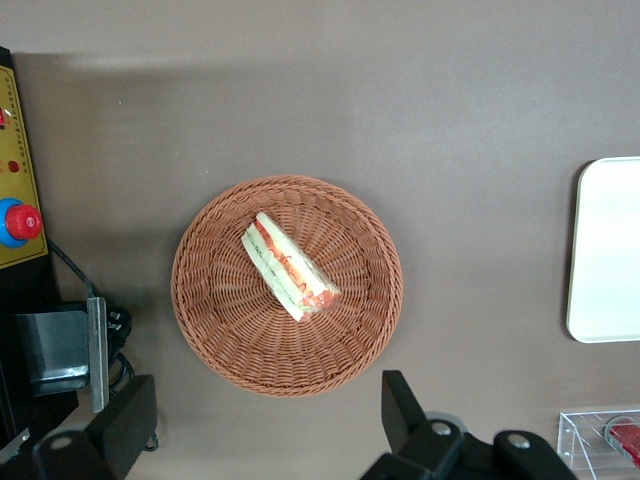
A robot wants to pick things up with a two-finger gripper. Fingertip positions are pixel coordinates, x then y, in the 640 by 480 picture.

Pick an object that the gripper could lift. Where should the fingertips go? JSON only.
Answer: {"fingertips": [[85, 340], [128, 349]]}

